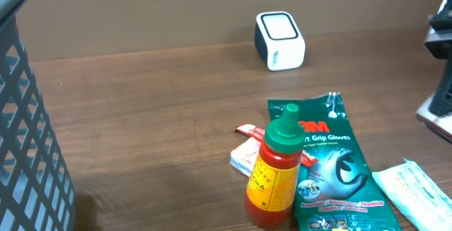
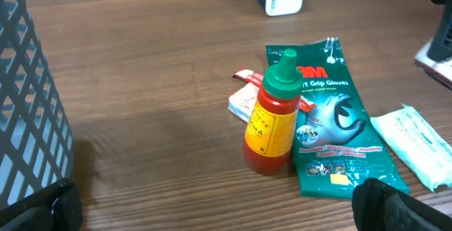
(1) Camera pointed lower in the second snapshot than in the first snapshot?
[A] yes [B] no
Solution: A
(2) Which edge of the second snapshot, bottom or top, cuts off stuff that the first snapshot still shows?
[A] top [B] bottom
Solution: A
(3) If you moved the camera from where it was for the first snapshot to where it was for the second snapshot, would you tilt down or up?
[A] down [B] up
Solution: A
